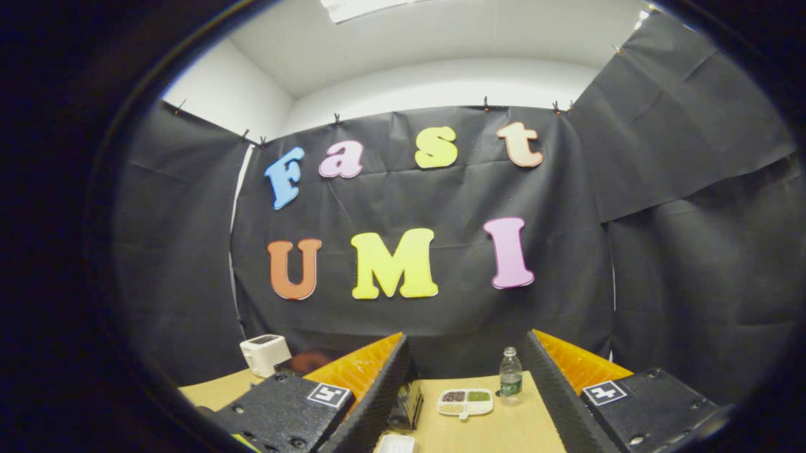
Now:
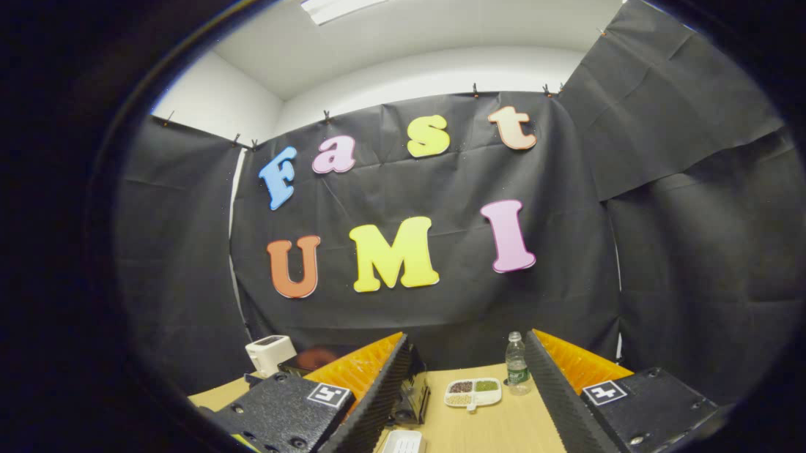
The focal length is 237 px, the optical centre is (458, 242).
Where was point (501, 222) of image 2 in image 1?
[503, 239]
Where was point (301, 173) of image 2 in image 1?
[307, 175]
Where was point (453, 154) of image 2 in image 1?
[459, 167]
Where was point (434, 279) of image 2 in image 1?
[433, 291]
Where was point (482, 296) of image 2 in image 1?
[479, 309]
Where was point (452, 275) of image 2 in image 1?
[451, 288]
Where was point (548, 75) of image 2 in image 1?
[560, 90]
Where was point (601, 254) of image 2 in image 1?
[598, 274]
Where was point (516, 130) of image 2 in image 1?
[523, 147]
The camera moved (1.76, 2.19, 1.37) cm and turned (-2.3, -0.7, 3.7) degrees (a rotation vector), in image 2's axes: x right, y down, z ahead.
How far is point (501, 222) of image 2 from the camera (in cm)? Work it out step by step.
Same point in image 1: (503, 239)
Lens distortion: small
Without the rotation = (503, 239) rotated by (2.3, 0.7, -3.7) degrees = (505, 226)
Parallax in x = 505 - 501 = 4 px, too small to triangulate
Estimated depth ≈ 88.6 cm
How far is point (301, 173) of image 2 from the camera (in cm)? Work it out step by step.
Same point in image 1: (307, 175)
Lens distortion: too large to triangulate
Estimated depth ≈ 93.3 cm
